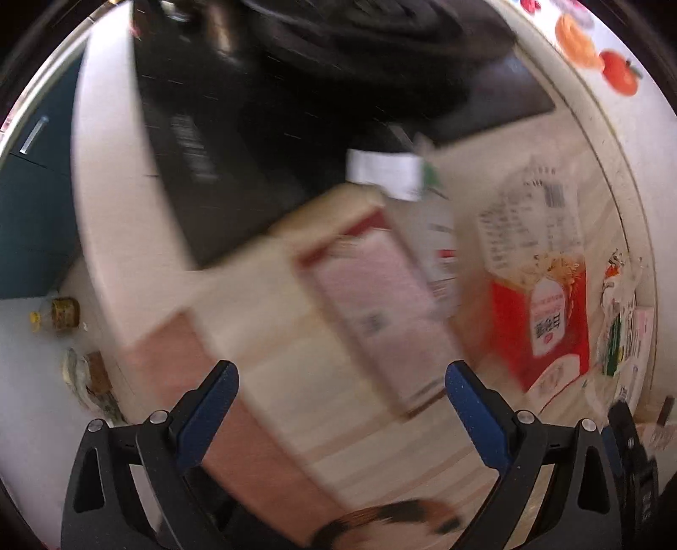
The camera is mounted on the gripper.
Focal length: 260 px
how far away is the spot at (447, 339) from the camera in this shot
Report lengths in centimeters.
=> 13.2 centimeters.
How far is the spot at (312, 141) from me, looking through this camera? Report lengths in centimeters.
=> 13.4 centimeters.
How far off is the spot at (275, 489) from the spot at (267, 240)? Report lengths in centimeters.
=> 18.0 centimeters.
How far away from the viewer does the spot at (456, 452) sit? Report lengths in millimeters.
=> 152 millimeters.
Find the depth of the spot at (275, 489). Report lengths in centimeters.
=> 14.8 centimeters.
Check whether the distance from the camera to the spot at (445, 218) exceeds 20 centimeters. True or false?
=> False.
